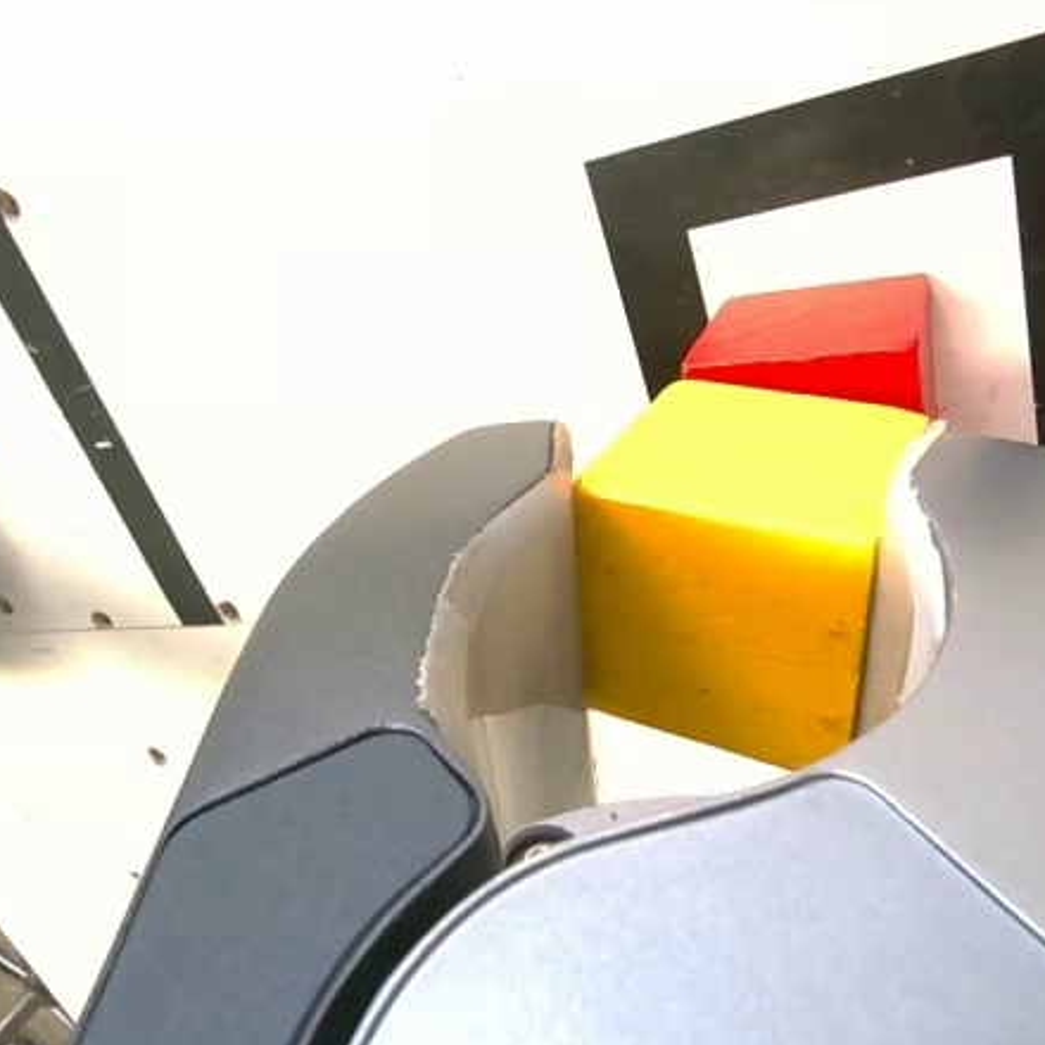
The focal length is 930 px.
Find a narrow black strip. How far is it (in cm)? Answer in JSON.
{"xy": [79, 421], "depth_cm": 28.7}
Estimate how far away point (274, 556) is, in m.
0.287
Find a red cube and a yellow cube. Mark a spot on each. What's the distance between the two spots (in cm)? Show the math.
Red cube: at (825, 343), depth ≈ 15.8 cm
Yellow cube: at (730, 561), depth ≈ 10.5 cm
Gap in the image plane ≈ 4.3 cm
Depth gap = 15.8 - 10.5 = 5.3 cm
Total distance = √(gap in the image plane² + depth gap²) = √(4.3² + 5.3²) = 6.8 cm
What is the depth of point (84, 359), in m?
0.273
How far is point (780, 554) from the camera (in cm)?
10.2
